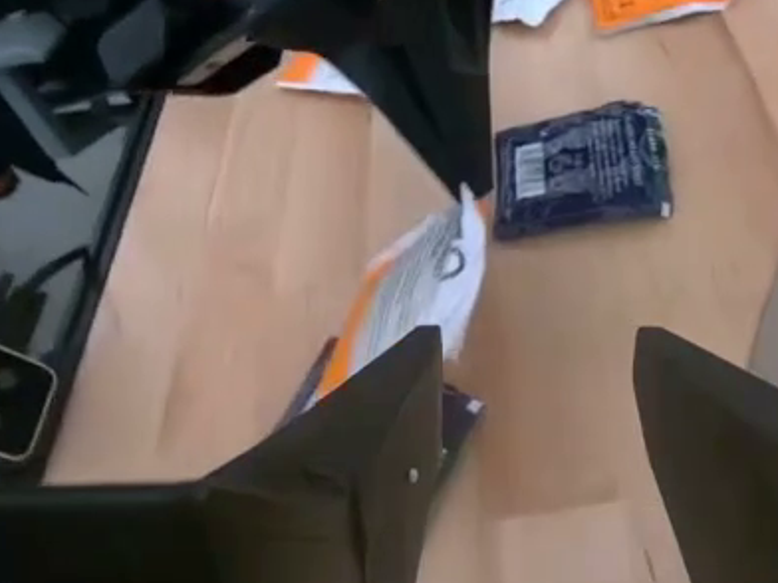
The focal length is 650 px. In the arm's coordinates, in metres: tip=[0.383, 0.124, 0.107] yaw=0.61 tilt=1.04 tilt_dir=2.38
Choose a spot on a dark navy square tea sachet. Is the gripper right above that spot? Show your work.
Dark navy square tea sachet: pixel (580, 159)
Going straight down, the gripper lands at: (638, 522)
Error right in the image ≈ -0.004 m
Error up in the image ≈ 0.147 m
Image right, in the arm's axes = (cos(yaw), sin(yaw)) = (cos(0.61), sin(0.61)) = (0.820, 0.573)
Image up, in the arm's axes = (-sin(yaw), cos(yaw)) = (-0.573, 0.820)
Move = error right × image right + error up × image up = -0.004 × (0.820, 0.573) + 0.147 × (-0.573, 0.820) = (-0.088, 0.118) m
Target = tip + move = (0.383, 0.124) + (-0.088, 0.118) = (0.295, 0.242) m
Distance to move = √((-0.088)² + 0.118²) = 0.147 m
Lined up (within 0.02 m)? 0.147 ≥ 0.02, so no
